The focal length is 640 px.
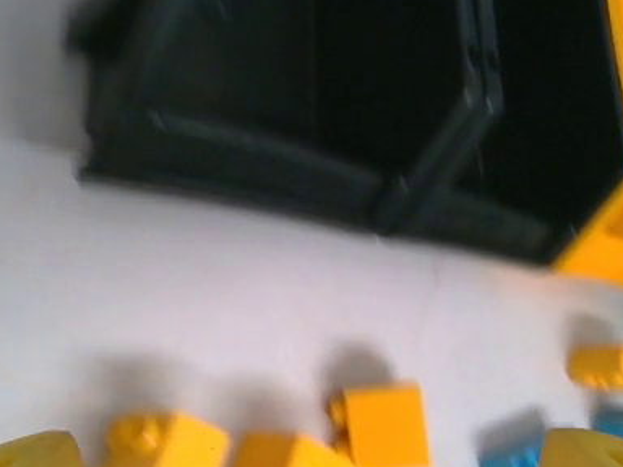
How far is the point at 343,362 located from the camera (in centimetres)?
25.9

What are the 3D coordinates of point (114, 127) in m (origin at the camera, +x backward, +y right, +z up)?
(-0.165, -0.052, 0.028)

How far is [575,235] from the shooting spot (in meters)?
0.311

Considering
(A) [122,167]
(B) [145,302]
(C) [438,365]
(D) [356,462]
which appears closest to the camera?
(A) [122,167]

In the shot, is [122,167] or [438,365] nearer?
[122,167]

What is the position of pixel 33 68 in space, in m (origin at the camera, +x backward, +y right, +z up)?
(-0.198, -0.088, 0.052)

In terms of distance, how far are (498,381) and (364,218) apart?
14.4 cm

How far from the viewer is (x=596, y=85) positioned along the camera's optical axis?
0.313 metres

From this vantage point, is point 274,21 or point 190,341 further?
point 274,21

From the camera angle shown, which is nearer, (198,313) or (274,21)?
(198,313)

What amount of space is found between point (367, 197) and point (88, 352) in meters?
0.107

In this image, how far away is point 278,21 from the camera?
271 millimetres

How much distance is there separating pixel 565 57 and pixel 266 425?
0.238 m

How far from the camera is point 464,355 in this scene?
1.024ft

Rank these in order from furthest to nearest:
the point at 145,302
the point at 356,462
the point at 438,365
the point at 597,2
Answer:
the point at 597,2 → the point at 438,365 → the point at 356,462 → the point at 145,302

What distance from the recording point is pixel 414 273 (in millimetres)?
300

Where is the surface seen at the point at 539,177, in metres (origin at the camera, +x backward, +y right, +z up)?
(-0.327, 0.116, 0.029)

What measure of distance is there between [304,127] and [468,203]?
0.075 metres

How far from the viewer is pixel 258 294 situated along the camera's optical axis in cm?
23.8

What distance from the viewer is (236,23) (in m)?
0.256

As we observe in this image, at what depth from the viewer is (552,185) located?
1.053 ft

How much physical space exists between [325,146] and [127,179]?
110 mm

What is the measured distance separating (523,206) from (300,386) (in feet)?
0.528
